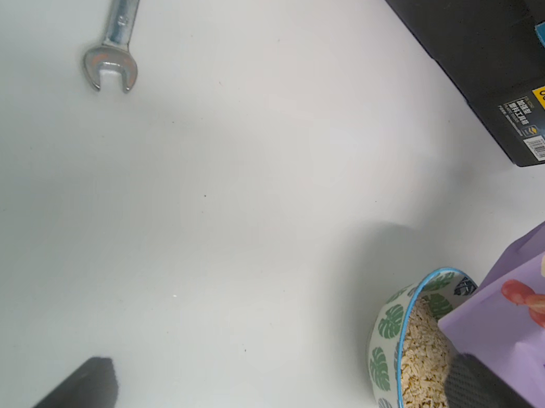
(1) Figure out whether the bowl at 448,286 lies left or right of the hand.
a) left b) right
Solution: b
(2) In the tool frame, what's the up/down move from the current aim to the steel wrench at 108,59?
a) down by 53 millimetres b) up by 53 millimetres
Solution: b
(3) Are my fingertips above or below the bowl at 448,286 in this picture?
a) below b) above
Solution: a
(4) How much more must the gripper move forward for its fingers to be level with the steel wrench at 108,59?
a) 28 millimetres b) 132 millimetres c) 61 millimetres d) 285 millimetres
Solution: b
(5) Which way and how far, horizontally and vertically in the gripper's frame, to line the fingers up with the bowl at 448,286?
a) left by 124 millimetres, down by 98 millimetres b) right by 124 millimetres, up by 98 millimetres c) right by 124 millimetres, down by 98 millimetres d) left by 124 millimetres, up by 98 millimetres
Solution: c
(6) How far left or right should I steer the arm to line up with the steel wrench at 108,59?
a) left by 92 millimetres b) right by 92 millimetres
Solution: a
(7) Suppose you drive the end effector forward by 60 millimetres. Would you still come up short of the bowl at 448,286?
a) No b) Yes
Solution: b
